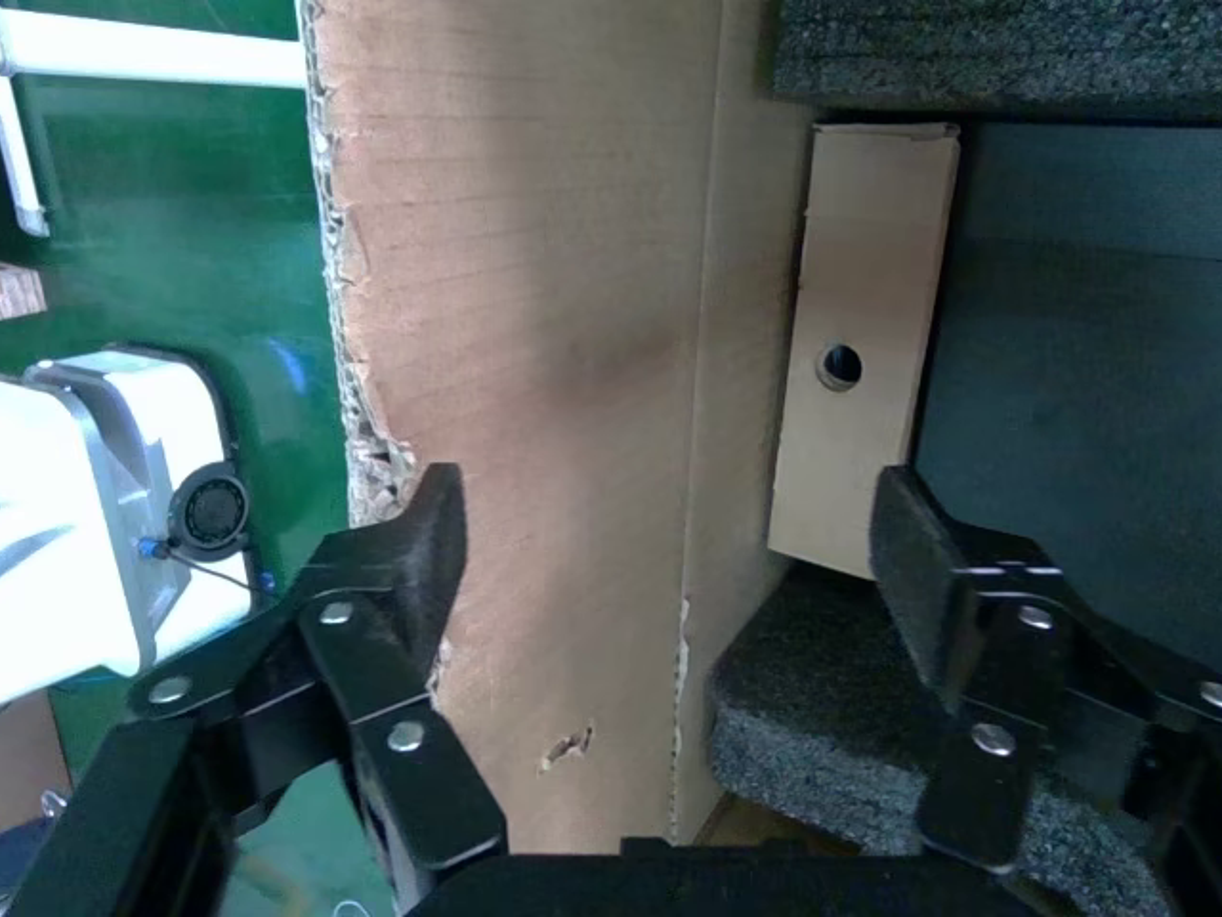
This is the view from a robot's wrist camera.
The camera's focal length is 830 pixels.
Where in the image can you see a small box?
(865, 325)
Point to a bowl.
not in view
